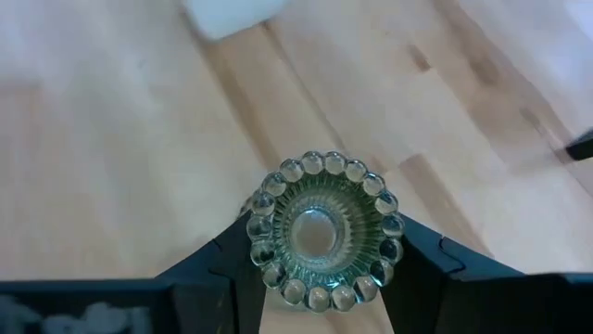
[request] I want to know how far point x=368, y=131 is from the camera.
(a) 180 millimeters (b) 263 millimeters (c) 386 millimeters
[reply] (a)
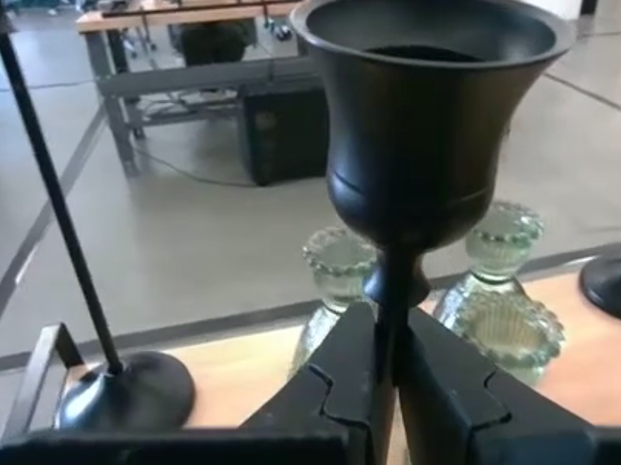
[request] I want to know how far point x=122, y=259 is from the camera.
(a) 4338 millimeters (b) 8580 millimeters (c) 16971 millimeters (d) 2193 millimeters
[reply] (d)
